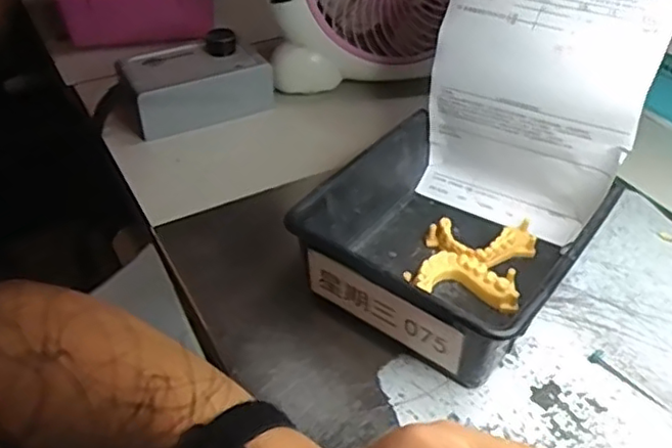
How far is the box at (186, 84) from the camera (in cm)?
62.8
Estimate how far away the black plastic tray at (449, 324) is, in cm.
44.9
